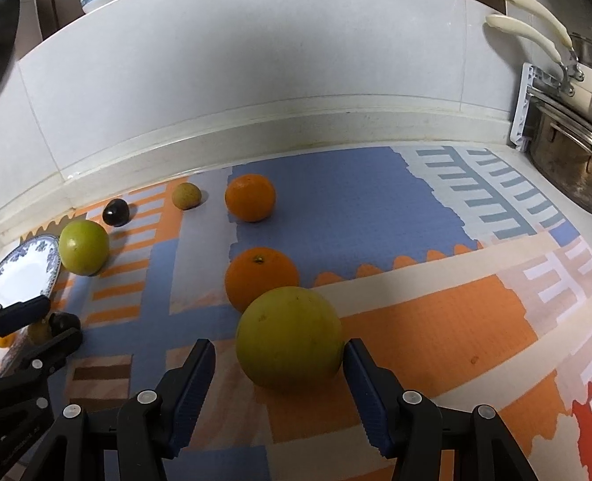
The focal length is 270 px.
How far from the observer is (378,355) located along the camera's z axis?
0.130m

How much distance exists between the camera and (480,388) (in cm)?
10.7

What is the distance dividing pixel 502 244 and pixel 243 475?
24.7 centimetres

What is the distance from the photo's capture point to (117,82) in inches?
8.74

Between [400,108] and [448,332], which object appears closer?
[448,332]

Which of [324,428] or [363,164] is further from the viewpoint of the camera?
[363,164]

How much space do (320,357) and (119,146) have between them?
33.1 centimetres

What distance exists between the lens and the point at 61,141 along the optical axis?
23.7 cm

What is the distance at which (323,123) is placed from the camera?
30.6 cm

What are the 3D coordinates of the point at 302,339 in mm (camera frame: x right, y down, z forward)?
(3, 36, 97)

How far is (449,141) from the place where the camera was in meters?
0.328

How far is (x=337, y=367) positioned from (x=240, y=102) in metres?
0.290

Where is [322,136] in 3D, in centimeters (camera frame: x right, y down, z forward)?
(3.3, -12.7, 31.7)

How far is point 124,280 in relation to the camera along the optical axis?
182 mm

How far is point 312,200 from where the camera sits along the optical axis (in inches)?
9.24

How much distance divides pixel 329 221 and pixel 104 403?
0.671 feet

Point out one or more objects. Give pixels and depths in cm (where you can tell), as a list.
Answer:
- green fruit (84, 247): 16.9 cm
- small tan fruit (186, 195): 23.3 cm
- steel pot (575, 173)
- large yellow-green fruit (289, 344): 9.6 cm
- white tiled wall (274, 76): 27.1 cm

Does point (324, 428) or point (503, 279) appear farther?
point (503, 279)
